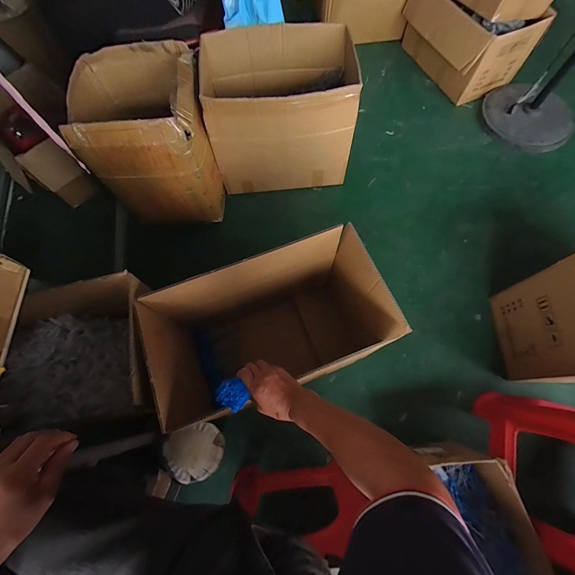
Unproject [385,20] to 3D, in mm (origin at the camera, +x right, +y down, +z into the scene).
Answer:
(512, -1393, 1523)

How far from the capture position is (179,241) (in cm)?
125.5

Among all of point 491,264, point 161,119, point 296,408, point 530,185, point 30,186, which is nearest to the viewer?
point 296,408

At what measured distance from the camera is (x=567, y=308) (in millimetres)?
784

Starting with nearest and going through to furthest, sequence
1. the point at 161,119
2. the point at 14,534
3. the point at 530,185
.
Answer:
the point at 14,534 < the point at 161,119 < the point at 530,185

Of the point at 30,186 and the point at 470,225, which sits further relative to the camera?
the point at 470,225

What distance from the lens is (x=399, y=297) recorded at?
1.144m

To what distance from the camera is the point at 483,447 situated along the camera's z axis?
34.27 inches

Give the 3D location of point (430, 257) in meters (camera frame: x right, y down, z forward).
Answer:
(0.574, -0.120, 1.174)

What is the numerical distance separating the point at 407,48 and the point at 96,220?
1.830 m

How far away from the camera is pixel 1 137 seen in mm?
1052

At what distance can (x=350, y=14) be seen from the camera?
1.475 metres

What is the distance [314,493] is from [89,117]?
50.58 inches

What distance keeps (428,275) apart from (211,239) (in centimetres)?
90.8

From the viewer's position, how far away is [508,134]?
1.358 metres

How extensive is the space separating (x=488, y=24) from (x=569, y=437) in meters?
1.581

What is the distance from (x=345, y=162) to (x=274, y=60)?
45.9 cm

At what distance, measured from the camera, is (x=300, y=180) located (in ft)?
4.102

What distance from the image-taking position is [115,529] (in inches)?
15.64

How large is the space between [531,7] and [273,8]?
112.0 centimetres

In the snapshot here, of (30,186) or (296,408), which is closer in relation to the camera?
(296,408)

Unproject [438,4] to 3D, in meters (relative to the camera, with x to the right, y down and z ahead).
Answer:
(0.685, -1.280, 1.323)

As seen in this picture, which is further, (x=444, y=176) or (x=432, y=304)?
(x=444, y=176)
